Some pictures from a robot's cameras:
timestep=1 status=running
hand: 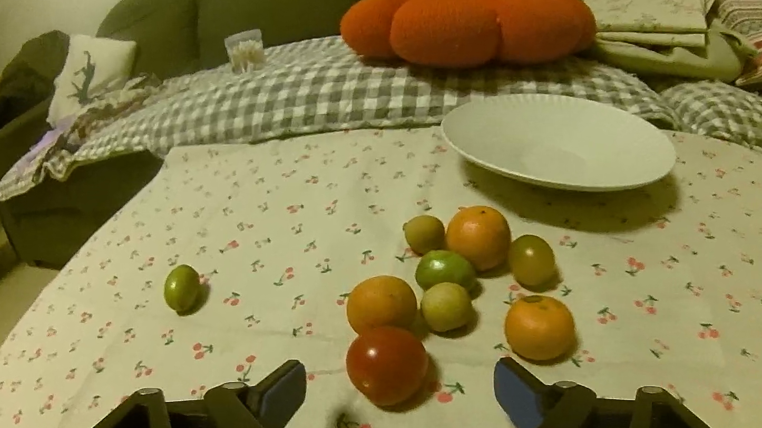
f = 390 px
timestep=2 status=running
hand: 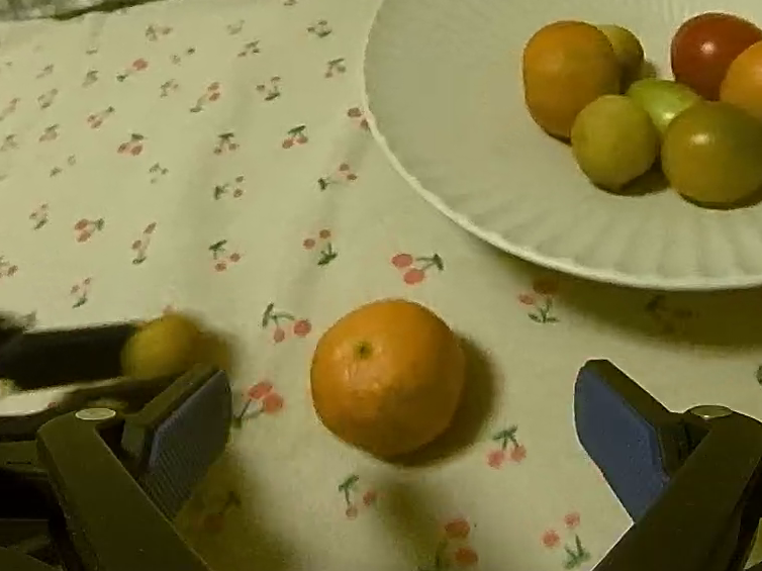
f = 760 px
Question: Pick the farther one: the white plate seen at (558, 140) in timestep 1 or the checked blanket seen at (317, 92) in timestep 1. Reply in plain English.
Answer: Between the white plate seen at (558, 140) in timestep 1 and the checked blanket seen at (317, 92) in timestep 1, the object deeper in the scene is the checked blanket.

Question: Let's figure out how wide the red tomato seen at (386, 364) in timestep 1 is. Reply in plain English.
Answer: To grasp the red tomato seen at (386, 364) in timestep 1, the gripper must open about 0.04 m.

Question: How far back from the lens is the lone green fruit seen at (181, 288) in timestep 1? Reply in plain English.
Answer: The range from the camera to the lone green fruit seen at (181, 288) in timestep 1 is 0.25 m.

